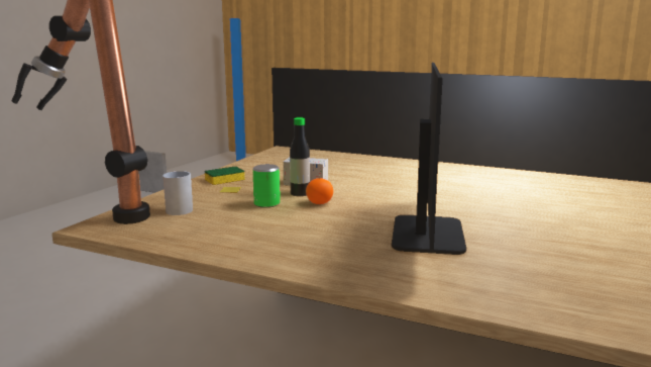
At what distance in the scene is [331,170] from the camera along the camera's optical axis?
1824 mm

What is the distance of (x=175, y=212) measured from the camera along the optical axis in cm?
138.2

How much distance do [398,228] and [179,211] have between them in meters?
0.59

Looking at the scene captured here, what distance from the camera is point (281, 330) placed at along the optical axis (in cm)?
212.4

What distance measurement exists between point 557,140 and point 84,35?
1.53 m

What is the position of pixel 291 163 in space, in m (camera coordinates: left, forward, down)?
(0.101, 1.518, -0.061)

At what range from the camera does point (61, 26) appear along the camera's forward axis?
135.9 centimetres

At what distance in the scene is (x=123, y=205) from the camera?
132.7cm

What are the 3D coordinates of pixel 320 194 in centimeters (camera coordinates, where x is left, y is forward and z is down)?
(1.3, 142.3, 3.0)

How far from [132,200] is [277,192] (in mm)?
374

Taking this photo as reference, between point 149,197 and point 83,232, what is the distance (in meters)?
0.28

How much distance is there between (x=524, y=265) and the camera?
1071mm

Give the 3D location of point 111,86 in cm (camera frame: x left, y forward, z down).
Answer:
(51.8, 124.8, -23.6)

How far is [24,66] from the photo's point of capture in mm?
1367

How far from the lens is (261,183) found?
1414mm

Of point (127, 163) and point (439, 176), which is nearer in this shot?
point (127, 163)

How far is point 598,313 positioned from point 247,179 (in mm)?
1138

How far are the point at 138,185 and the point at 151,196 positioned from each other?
21.2 centimetres

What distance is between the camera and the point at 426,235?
47.65 inches

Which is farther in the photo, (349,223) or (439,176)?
(439,176)
